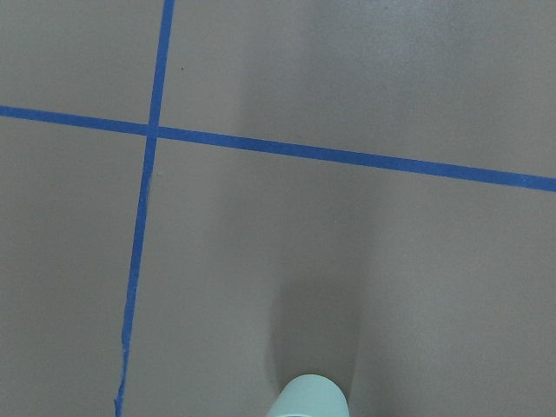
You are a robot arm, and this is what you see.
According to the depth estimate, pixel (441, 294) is 32.3 centimetres from the camera.
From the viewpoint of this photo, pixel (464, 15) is 30.8 centimetres away.
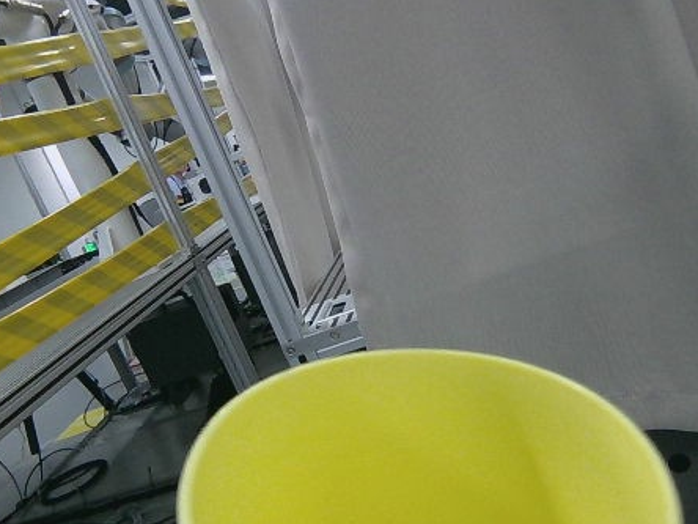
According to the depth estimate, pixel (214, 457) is 12.9 centimetres from the camera.
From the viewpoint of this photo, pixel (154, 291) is 180.0 centimetres away.
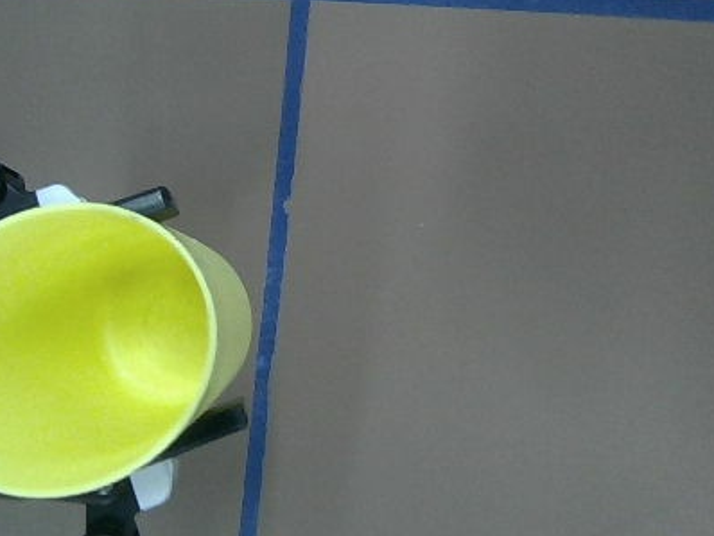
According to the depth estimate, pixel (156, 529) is 46.8 centimetres from the camera.
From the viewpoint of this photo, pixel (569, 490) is 37.8 centimetres away.
